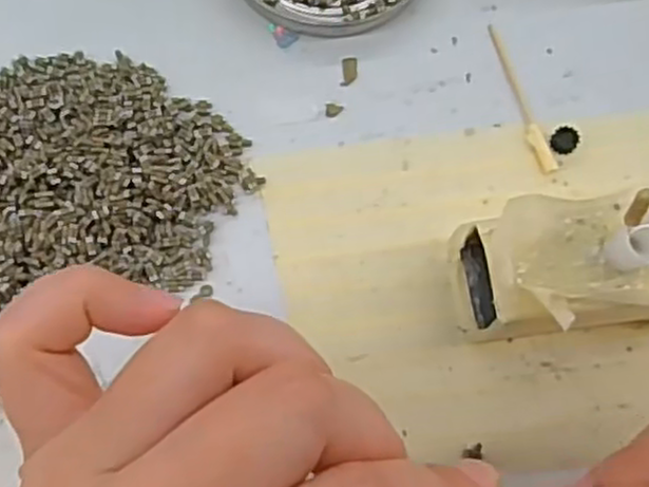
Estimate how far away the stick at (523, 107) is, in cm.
26.8
